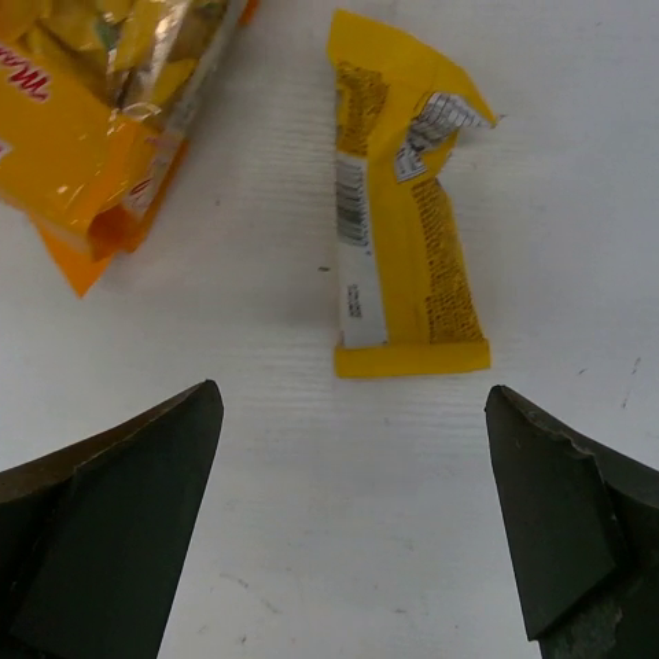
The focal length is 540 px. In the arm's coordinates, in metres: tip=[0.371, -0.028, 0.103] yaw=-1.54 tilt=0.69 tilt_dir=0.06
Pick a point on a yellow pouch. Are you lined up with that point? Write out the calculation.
Yellow pouch: pixel (409, 321)
Spot straight below the gripper: (364, 344)
Error right in the image ≈ 0.017 m
Error up in the image ≈ 0.011 m
Image right, in the arm's axes = (cos(yaw), sin(yaw)) = (cos(-1.54), sin(-1.54)) = (0.031, -1.000)
Image up, in the arm's axes = (-sin(yaw), cos(yaw)) = (1.000, 0.031)
Move = error right · image right + error up · image up = 0.017 · (0.031, -1.000) + 0.011 · (1.000, 0.031) = (0.012, -0.017) m
New position = tip + move = (0.371, -0.028) + (0.012, -0.017) = (0.383, -0.045) m
Length of the move = √(0.012² + (-0.017)²) = 0.021 m
Lined up (within 0.02 m)? 0.021 ≥ 0.02, so no
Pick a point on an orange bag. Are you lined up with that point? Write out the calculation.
Orange bag: pixel (67, 99)
Spot straight below the gripper: (364, 344)
Error right in the image ≈ -0.084 m
Error up in the image ≈ 0.084 m
Image right, in the arm's axes = (cos(yaw), sin(yaw)) = (cos(-1.54), sin(-1.54)) = (0.031, -1.000)
Image up, in the arm's axes = (-sin(yaw), cos(yaw)) = (1.000, 0.031)
Move = error right · image right + error up · image up = -0.084 · (0.031, -1.000) + 0.084 · (1.000, 0.031) = (0.081, 0.087) m
New position = tip + move = (0.371, -0.028) + (0.081, 0.087) = (0.452, 0.059) m
Length of the move = √(0.081² + 0.087²) = 0.119 m
Lined up (within 0.02 m)? 0.119 ≥ 0.02, so no
